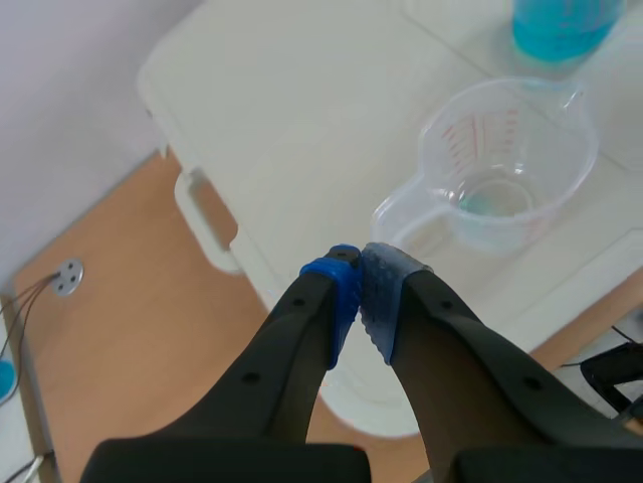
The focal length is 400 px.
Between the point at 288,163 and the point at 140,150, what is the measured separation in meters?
0.517

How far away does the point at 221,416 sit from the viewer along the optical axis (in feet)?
0.200

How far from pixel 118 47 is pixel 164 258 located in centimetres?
34.0

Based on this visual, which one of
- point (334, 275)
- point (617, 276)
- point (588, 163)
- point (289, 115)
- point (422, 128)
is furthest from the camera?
point (289, 115)

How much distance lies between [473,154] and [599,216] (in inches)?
3.77

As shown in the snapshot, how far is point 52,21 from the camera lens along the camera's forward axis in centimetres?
54.2

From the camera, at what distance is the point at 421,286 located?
0.101 meters

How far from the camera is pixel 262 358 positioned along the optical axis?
7.4cm

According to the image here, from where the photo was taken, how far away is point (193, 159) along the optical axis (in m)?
0.410

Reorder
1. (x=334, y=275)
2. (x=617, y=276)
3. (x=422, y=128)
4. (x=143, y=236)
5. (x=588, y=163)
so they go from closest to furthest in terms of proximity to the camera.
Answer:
(x=334, y=275) → (x=617, y=276) → (x=588, y=163) → (x=422, y=128) → (x=143, y=236)

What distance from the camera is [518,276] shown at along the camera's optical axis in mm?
279

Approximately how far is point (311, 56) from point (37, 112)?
47.8 centimetres

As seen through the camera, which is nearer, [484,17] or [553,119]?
[553,119]

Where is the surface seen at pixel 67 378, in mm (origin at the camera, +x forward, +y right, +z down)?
(653, -429, 217)

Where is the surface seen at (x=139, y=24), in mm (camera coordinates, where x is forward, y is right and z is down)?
(605, -287, -348)

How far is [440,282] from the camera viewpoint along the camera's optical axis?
0.103 meters

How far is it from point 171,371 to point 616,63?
2.090 feet

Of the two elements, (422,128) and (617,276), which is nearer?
(617,276)

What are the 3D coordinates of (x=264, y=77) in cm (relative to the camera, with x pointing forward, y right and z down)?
(42.0, -6.4, -18.3)

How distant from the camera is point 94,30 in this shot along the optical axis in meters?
0.578

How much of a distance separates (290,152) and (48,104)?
1.580ft

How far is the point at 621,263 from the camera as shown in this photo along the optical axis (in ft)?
0.855

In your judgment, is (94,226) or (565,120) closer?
(565,120)
